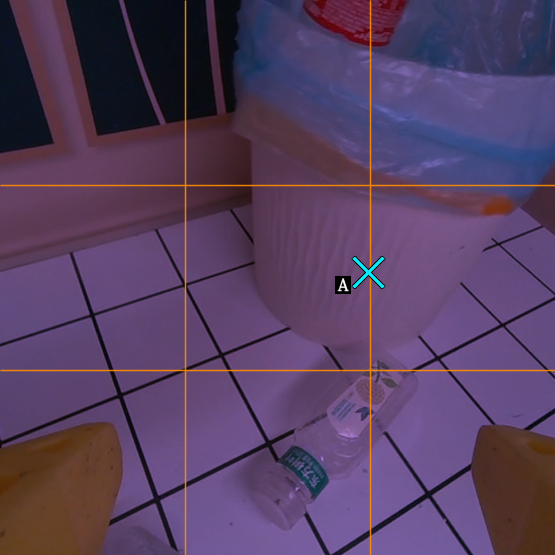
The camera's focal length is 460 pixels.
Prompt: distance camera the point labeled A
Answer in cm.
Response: 34.9 cm.

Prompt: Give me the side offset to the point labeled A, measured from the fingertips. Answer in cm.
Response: Right 5.6 cm.

